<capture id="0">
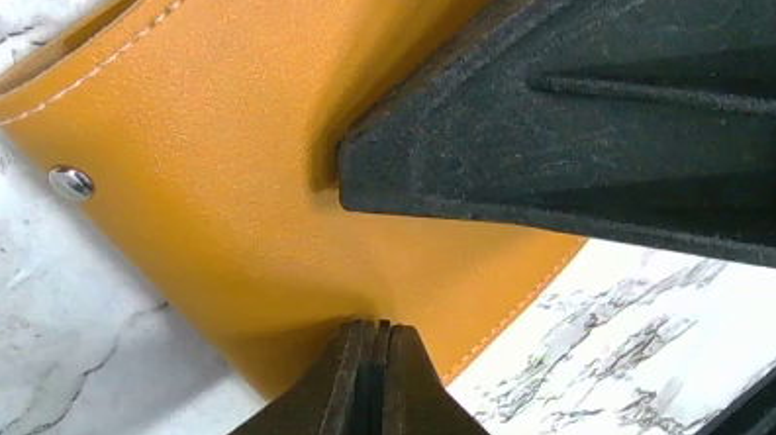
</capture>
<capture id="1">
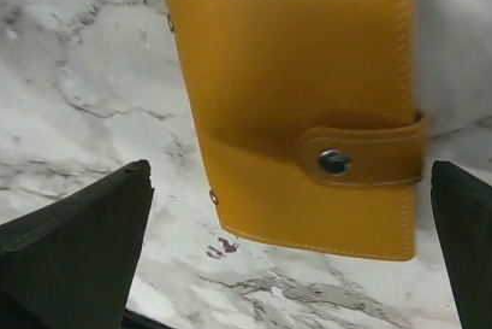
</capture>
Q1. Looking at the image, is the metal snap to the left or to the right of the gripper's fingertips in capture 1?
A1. right

